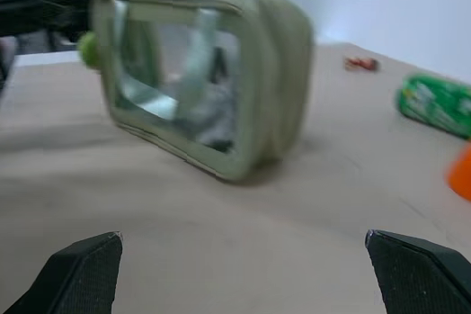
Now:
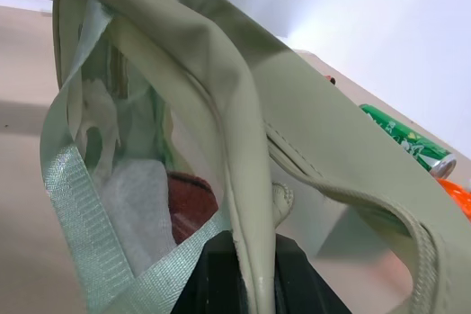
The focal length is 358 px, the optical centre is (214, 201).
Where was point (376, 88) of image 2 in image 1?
[426, 61]
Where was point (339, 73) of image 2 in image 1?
[383, 55]
